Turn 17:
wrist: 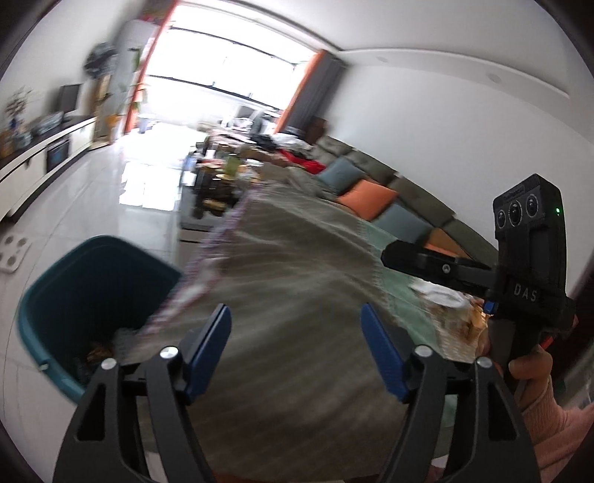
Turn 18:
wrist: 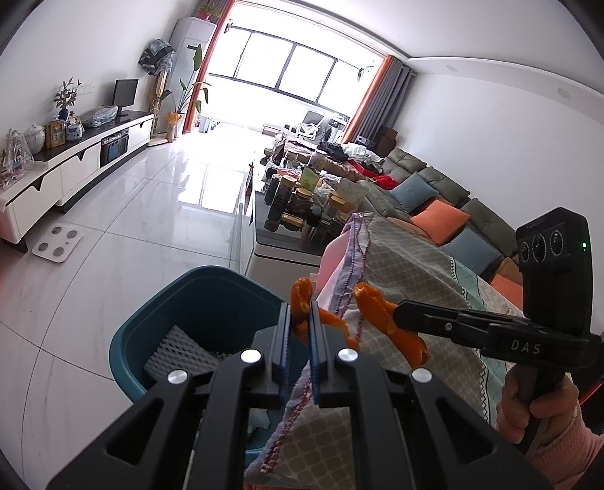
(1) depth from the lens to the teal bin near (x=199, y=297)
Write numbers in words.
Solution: two hundred eighty-six millimetres
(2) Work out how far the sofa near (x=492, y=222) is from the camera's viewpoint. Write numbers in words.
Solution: one thousand four hundred ninety millimetres
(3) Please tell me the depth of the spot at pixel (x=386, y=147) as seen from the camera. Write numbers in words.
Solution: three thousand one hundred seventy-three millimetres
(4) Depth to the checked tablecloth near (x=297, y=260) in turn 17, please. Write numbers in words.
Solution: two hundred seventy-four millimetres
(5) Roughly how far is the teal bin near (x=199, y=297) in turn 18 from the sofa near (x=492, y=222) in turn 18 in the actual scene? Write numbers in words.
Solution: two thousand eighty-six millimetres
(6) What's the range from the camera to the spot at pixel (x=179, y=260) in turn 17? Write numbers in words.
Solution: seven hundred seventy-nine millimetres
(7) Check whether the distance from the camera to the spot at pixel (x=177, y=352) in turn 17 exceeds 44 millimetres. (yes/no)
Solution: yes
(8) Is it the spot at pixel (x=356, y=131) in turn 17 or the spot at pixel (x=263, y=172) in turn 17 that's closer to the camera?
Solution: the spot at pixel (x=263, y=172) in turn 17
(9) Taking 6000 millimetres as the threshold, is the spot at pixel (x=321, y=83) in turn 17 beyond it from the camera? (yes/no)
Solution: no
